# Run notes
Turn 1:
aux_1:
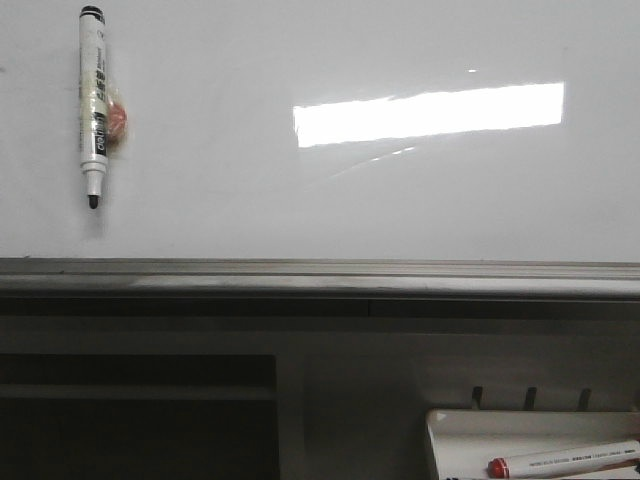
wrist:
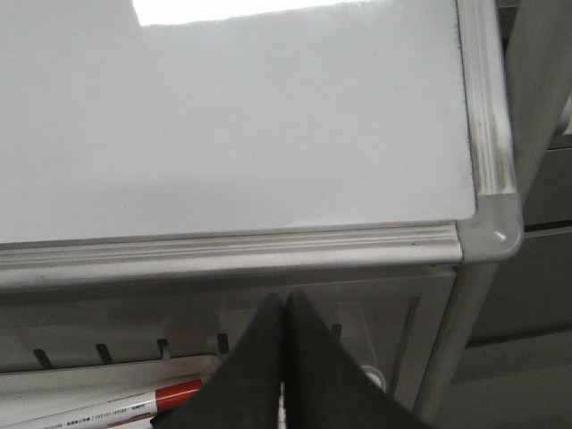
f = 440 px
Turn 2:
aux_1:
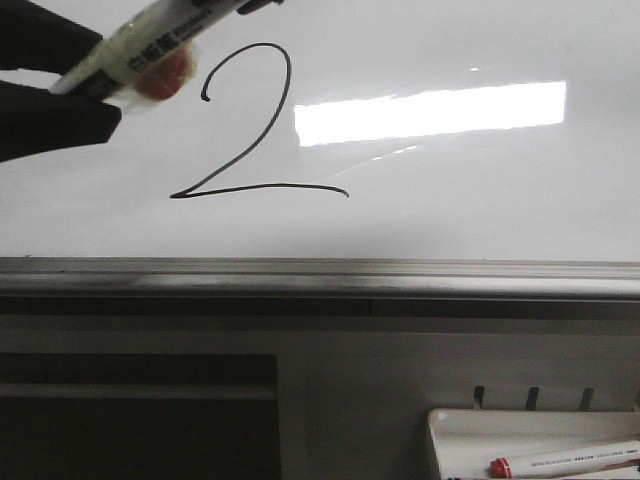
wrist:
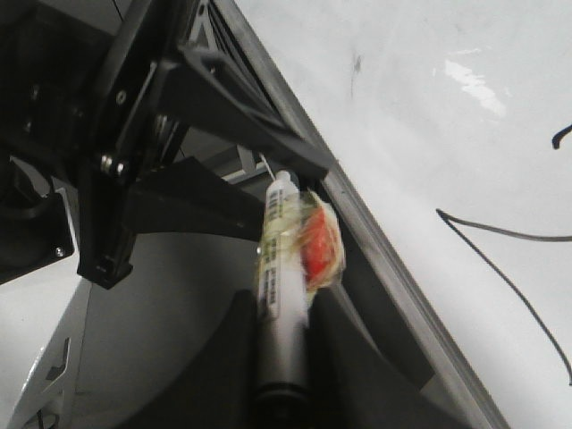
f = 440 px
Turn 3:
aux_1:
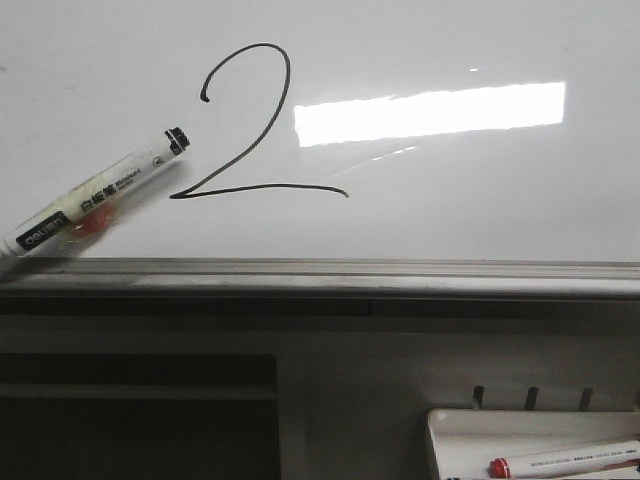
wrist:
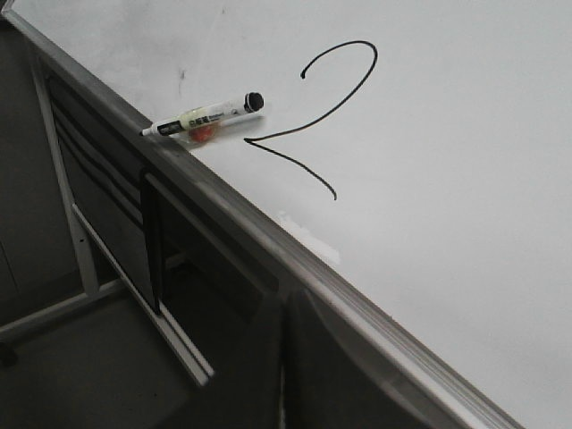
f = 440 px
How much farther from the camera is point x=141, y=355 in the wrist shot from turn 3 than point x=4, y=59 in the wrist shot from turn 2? 983 millimetres.
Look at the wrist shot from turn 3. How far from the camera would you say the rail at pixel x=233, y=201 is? Roughly 340 millimetres.
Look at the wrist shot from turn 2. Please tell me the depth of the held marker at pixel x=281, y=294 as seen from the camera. Roughly 109 millimetres.
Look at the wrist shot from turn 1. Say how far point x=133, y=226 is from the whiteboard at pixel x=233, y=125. Roughly 62 millimetres.
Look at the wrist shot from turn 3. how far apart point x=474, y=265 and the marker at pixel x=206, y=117 Roughly 232 millimetres.
